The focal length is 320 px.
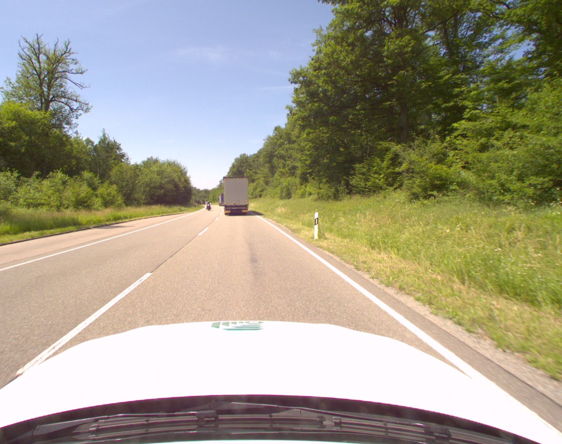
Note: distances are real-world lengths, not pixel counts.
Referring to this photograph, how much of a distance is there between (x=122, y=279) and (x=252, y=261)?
311cm

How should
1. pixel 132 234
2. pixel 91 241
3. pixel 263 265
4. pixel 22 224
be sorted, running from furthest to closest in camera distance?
pixel 22 224 > pixel 132 234 > pixel 91 241 > pixel 263 265

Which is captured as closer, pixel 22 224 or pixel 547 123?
pixel 547 123

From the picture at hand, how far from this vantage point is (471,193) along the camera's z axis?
1484 centimetres

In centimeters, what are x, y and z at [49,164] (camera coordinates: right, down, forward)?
(-3451, -831, 4260)

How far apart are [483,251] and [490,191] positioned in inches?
238

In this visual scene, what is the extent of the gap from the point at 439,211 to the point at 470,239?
6.00 m

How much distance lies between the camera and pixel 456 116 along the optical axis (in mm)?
27545

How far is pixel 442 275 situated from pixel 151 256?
7.03 meters

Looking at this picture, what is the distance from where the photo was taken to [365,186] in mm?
29676

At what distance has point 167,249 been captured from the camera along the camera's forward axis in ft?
33.0

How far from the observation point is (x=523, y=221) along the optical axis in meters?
9.24

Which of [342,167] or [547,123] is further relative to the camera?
[342,167]

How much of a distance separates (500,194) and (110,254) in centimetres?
1348

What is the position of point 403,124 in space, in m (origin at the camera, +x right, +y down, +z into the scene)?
(11.51, -9.41, 32.68)

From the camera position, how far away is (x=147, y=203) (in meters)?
51.1

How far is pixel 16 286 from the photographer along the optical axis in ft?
18.0

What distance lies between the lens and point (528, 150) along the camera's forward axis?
10.9 m

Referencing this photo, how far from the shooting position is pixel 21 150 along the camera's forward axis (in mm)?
33573

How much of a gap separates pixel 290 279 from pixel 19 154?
44.5m

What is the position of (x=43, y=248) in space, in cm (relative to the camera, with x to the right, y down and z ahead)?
(-842, 95, 1028)

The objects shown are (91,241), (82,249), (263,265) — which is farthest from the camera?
(91,241)

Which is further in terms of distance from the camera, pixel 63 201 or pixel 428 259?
pixel 63 201
